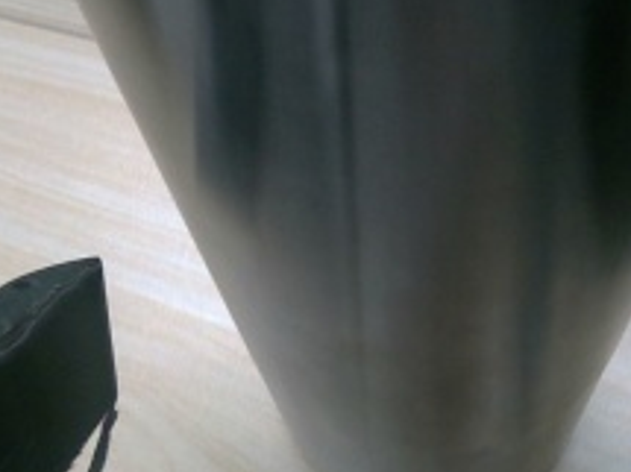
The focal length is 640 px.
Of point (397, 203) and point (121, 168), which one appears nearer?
point (397, 203)

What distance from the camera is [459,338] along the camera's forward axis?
0.095 metres

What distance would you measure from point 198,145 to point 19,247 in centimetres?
18.7

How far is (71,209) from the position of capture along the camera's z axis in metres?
0.252

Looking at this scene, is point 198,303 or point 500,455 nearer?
point 500,455

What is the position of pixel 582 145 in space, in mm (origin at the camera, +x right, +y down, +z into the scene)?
(30, -10, 68)

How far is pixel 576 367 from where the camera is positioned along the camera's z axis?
0.113 metres

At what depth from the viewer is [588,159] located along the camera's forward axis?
0.231ft

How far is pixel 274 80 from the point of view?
0.067 meters

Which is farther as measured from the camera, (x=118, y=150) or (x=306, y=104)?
(x=118, y=150)

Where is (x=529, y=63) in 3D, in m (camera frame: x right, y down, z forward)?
(0.021, -0.017, 0.060)

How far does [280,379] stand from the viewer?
5.16 inches

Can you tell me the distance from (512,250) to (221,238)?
4.4 cm

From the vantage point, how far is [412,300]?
89 mm

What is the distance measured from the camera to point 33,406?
0.071 meters

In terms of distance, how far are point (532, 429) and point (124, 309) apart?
14.3 centimetres

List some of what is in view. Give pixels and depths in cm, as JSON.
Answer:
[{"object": "steel tumbler", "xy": [432, 177], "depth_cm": 7.1}]
